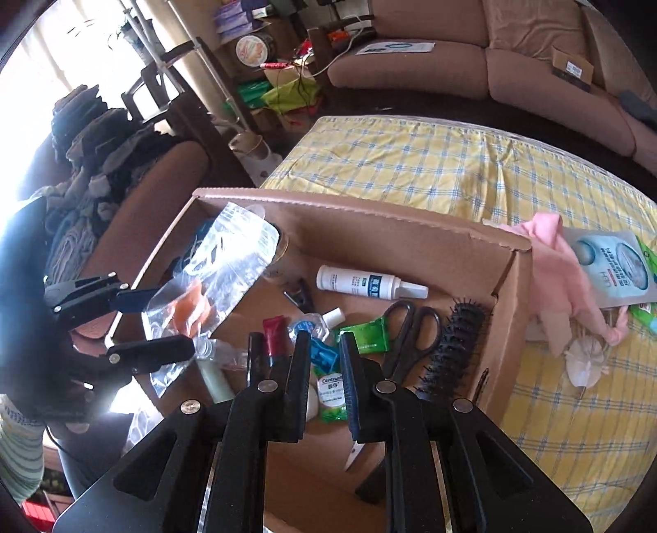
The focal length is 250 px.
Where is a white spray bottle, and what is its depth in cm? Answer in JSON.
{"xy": [365, 282], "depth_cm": 22.6}
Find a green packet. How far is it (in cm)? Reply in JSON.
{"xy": [365, 334], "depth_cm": 21.5}
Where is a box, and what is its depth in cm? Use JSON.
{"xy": [390, 242], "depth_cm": 19.3}
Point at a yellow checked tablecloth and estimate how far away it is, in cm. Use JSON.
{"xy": [451, 163], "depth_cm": 29.1}
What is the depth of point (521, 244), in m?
0.13
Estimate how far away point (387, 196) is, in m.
0.30
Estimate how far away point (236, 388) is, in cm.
23.1
